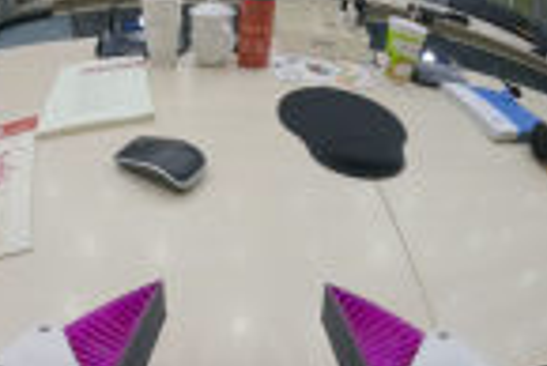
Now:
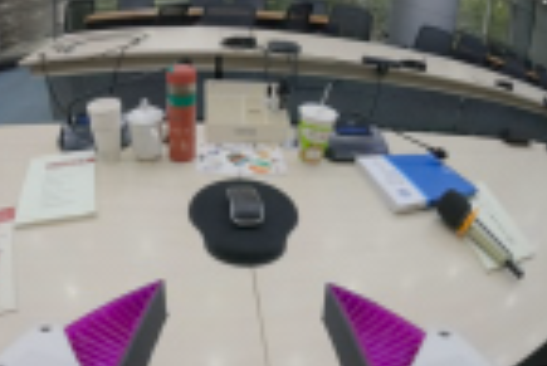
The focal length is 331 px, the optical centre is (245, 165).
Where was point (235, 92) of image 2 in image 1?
[306, 3]
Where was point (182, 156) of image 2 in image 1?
[256, 61]
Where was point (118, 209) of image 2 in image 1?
[182, 112]
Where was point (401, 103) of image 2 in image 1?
hidden
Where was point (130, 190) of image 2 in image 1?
[194, 93]
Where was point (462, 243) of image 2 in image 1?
out of view
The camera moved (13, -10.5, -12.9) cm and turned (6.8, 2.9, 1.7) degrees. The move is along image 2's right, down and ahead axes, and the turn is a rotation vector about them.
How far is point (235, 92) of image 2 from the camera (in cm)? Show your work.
Match in image 1: (306, 3)
Lens distortion: too large to triangulate
Estimated depth ≈ 91.7 cm
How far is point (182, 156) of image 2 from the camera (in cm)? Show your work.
Match in image 1: (256, 61)
Lens distortion: small
Corrected for the turn = (256, 61) rotated by (-6.8, -2.9, -1.7) degrees = (237, 103)
Parallax in x = 237 − 182 = 55 px
Pixels from centre = 237 − 245 = -8 px
Depth = (focal length × move right − pixels from centre × move ahead) ÷ parallax = (331 × 13 − (-8) × (-12.9)) ÷ 55 = (4303 − 103.2) ÷ 55 = 4199.8 ÷ 55 = 76.4 cm
